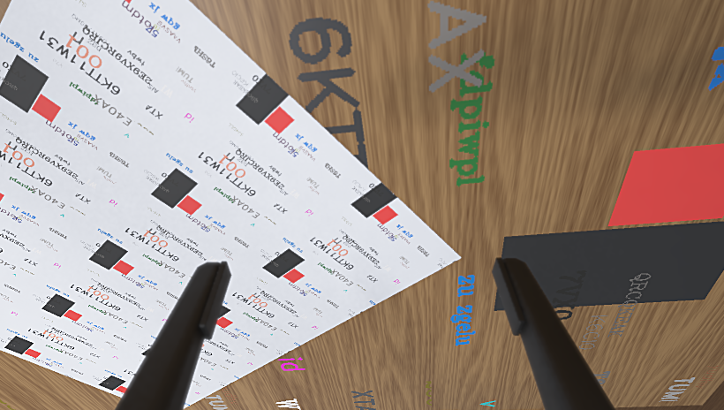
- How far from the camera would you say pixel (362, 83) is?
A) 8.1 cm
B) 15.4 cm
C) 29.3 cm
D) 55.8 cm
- B
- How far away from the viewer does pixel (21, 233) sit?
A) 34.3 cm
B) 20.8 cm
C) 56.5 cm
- B
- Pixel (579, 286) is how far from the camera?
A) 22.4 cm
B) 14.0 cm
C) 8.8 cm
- A
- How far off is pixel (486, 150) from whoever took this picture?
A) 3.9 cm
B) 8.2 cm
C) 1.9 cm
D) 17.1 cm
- D
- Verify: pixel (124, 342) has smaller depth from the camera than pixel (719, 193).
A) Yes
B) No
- B
